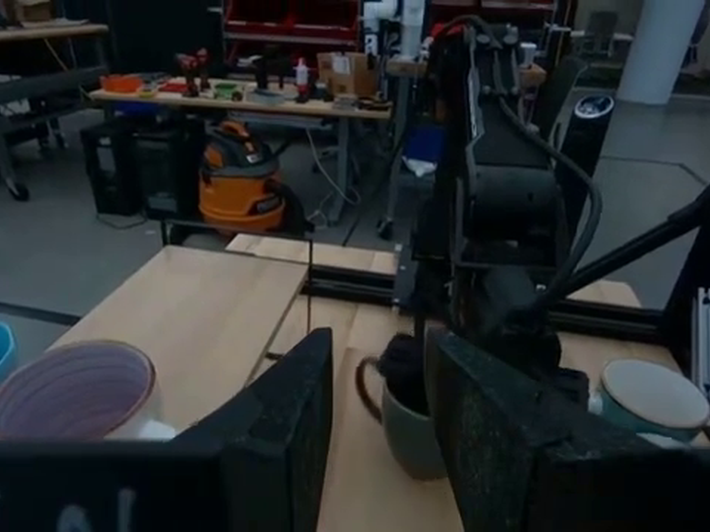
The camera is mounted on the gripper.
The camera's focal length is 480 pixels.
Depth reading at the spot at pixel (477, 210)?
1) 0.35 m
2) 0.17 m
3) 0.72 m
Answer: 1
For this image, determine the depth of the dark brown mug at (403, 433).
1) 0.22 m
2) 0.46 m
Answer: 2
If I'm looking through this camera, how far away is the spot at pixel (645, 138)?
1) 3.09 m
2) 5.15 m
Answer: 2
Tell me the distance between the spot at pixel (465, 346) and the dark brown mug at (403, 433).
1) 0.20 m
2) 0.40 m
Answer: 2
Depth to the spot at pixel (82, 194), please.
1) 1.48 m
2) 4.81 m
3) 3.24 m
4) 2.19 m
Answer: 3
